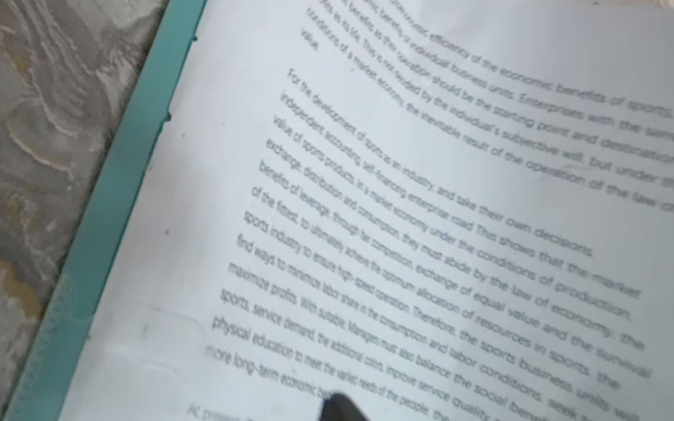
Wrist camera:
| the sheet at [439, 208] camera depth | 20.7 centimetres |
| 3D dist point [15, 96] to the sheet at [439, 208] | 15.1 centimetres |
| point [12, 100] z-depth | 8.8 centimetres |
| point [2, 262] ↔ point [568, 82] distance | 18.2 centimetres |
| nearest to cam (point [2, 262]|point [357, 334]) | point [2, 262] |
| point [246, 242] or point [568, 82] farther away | point [568, 82] |
